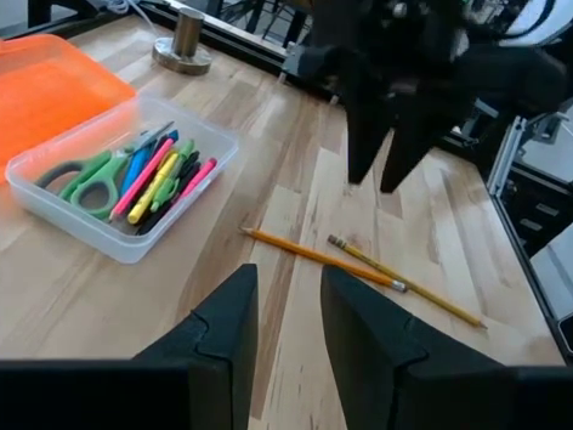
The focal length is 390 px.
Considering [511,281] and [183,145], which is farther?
[511,281]

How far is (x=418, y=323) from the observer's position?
0.240ft

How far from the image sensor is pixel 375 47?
260mm

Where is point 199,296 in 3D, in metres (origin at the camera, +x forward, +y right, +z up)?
(0.319, -0.072, -0.067)

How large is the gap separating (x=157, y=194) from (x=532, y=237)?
31.82 inches

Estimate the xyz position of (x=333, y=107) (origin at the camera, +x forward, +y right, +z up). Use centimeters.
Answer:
(74.1, 8.5, 20.0)

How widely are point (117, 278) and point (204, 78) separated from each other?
1.405ft

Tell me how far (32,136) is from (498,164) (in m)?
0.735

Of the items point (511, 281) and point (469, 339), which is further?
point (511, 281)

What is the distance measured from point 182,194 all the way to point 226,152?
0.081m

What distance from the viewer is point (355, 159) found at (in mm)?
314

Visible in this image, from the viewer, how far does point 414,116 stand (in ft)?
0.880

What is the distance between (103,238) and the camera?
29.5cm

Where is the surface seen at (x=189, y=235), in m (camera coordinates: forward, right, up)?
(0.365, -0.091, -0.019)

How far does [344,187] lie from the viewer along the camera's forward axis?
538 millimetres

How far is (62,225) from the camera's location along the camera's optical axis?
0.995 ft

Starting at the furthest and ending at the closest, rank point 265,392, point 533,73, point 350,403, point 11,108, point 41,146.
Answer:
point 11,108
point 41,146
point 265,392
point 533,73
point 350,403

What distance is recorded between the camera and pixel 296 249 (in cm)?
40.2

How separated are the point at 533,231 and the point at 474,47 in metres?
0.749

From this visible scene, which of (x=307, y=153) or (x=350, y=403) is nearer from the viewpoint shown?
(x=350, y=403)

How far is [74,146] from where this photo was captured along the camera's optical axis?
0.363 m

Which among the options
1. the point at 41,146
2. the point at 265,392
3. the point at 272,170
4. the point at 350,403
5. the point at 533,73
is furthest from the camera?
the point at 272,170

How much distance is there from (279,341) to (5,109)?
35.2 centimetres
